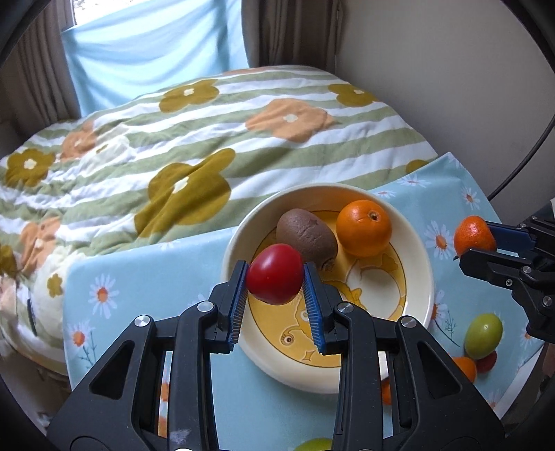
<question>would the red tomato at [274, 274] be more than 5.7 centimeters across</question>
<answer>Nope.</answer>
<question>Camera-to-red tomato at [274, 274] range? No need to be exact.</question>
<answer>10 centimeters.</answer>
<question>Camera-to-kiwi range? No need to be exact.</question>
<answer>About 18 centimeters from the camera.</answer>
